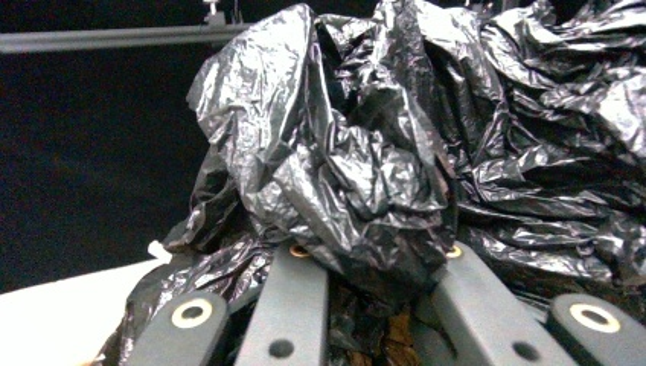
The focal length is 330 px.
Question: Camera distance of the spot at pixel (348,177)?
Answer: 7.2 cm

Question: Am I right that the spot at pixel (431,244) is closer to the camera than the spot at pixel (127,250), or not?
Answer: yes

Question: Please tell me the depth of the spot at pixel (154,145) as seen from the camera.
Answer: 110.1 cm

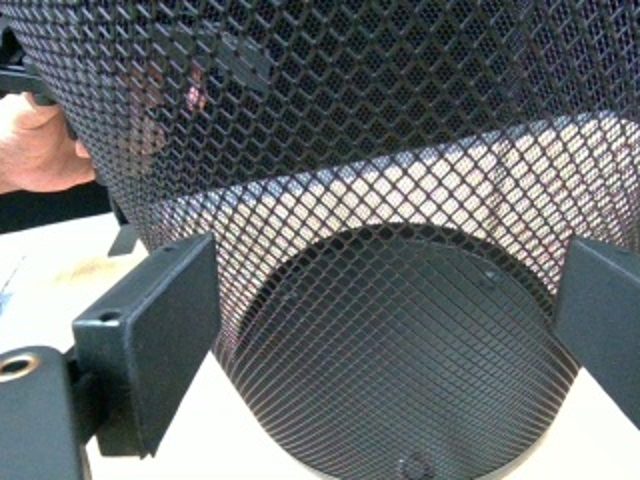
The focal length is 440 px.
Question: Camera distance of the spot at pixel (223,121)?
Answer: 10.5 cm

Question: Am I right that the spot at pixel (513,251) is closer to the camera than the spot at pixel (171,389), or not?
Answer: no

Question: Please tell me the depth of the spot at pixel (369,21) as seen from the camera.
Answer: 8.6 cm

